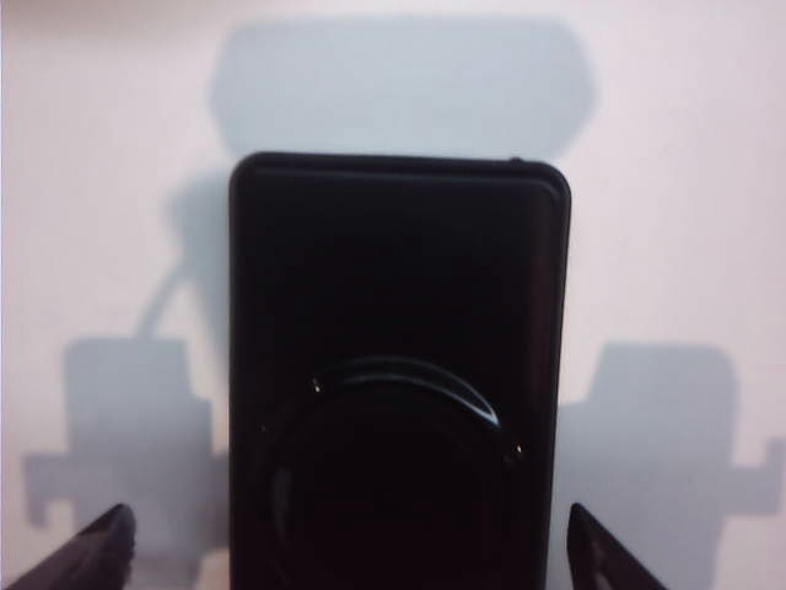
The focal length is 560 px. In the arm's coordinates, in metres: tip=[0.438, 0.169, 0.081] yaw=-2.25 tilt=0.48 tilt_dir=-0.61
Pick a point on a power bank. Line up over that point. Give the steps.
Power bank: pixel (400, 368)
Spot straight below the gripper: (362, 463)
Gap right in the image: about 0.009 m
Gap up in the image: about 0.020 m
Image right, in the arm's axes = (cos(yaw), sin(yaw)) = (cos(-2.25), sin(-2.25)) = (-0.628, -0.778)
Image up, in the arm's axes = (-sin(yaw), cos(yaw)) = (0.778, -0.628)
Move = gap right * image right + gap up * image up = 0.009 * (-0.628, -0.778) + 0.020 * (0.778, -0.628) = (0.010, -0.020) m
Target = tip + move = (0.438, 0.169) + (0.010, -0.020) = (0.448, 0.149) m
Distance to move = sqrt(0.010^2 + (-0.020)^2) = 0.022 m
Lined up already (within 0.02 m)? 0.022 >= 0.02, so no
